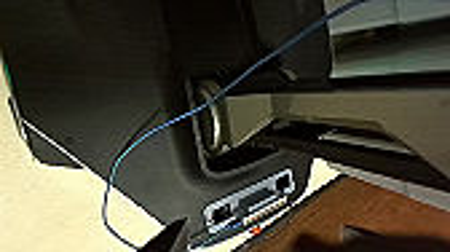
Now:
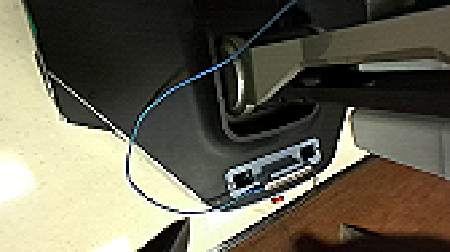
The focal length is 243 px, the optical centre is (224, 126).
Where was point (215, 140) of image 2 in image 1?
[193, 179]
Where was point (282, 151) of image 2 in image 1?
[259, 183]
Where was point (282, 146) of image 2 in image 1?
[259, 178]
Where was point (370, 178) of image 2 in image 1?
[344, 195]
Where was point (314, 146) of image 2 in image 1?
[289, 175]
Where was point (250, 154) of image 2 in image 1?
[227, 188]
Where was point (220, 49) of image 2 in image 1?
[197, 92]
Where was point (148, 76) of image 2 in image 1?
[126, 119]
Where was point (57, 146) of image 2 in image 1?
[26, 181]
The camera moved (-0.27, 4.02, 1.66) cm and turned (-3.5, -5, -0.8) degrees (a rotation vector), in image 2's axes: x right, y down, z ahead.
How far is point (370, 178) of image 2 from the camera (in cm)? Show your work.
Same point in image 1: (344, 195)
Lens distortion: small
Corrected for the turn = (344, 195) rotated by (3.5, 5, 0.8) degrees = (368, 184)
Shift in y = 184 - 178 = 6 px, too small to triangulate
Depth ≈ 131.9 cm
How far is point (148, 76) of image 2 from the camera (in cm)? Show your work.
Same point in image 1: (126, 119)
Lens distortion: small
Corrected for the turn = (126, 119) rotated by (3.5, 5, 0.8) degrees = (150, 103)
Shift in y = 103 - 76 = 27 px
Pixels from centre = 103 - 126 = -23 px
Depth = (focal length × move down - pixels from centre × move ahead) / shift = (243 × 4.02 - (-23) × 1.66) / 27 = (976.86 - (-38.18)) / 27 = 1015.04 / 27 = 37.6 cm
